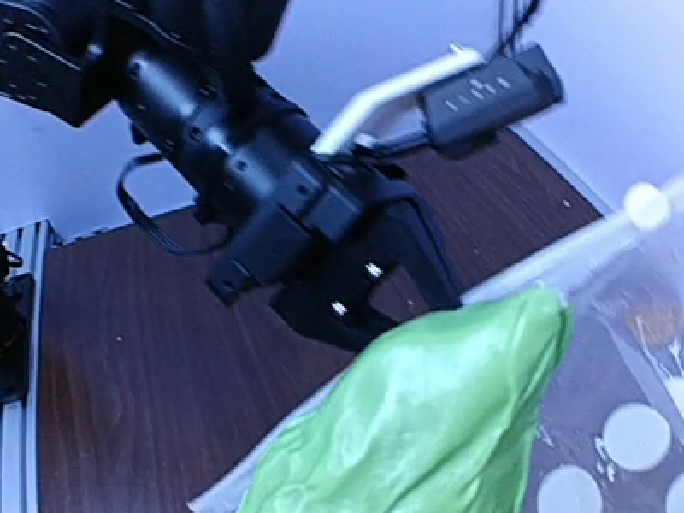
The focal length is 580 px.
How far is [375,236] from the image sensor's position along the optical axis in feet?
0.695

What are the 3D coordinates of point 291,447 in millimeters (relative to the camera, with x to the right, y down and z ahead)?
(-7, 25, 72)

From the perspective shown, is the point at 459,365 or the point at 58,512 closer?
the point at 459,365

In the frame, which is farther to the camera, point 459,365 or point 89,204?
point 89,204

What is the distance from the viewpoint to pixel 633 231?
192 mm

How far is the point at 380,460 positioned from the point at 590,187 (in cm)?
76.4

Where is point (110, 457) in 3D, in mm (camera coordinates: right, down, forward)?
(-217, 187, 491)

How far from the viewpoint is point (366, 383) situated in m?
0.067

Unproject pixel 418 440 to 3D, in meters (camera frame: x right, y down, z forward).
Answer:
(0.009, 0.021, 0.062)

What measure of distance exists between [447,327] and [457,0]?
828mm

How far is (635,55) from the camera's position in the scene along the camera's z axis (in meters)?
0.599

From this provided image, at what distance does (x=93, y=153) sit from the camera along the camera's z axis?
745 mm

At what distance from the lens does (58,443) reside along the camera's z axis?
1.649ft

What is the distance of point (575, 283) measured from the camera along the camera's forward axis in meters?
0.202

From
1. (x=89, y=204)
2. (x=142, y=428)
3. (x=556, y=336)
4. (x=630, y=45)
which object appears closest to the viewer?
(x=556, y=336)

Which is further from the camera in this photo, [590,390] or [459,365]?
[590,390]

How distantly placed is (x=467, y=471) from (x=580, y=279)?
159 millimetres

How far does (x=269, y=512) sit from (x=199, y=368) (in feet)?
1.705

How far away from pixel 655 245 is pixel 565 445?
0.299ft

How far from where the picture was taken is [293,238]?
0.654ft

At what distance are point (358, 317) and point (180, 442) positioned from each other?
1.118 ft

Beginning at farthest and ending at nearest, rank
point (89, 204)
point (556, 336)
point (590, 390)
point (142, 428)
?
point (89, 204)
point (142, 428)
point (590, 390)
point (556, 336)

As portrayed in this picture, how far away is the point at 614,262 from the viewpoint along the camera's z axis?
0.651 feet
